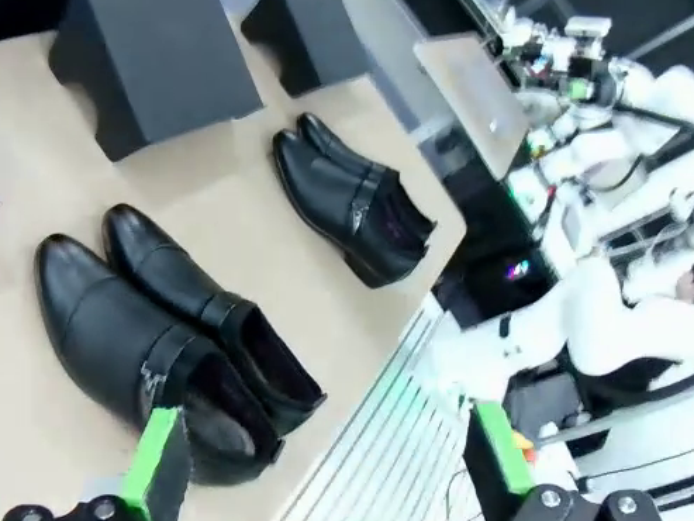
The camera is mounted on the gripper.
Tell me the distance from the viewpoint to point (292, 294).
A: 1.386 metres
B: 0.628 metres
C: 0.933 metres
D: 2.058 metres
B
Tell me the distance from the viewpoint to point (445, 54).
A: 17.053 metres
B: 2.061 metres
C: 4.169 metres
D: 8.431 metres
B
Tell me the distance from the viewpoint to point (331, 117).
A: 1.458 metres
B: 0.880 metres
B
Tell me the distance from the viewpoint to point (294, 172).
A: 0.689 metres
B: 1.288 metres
A
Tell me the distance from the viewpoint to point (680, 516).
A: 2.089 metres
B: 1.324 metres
A
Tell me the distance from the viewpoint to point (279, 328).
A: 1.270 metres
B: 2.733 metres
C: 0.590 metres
C
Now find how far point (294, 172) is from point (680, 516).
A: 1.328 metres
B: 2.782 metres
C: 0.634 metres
B
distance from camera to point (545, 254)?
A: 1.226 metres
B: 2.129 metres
B
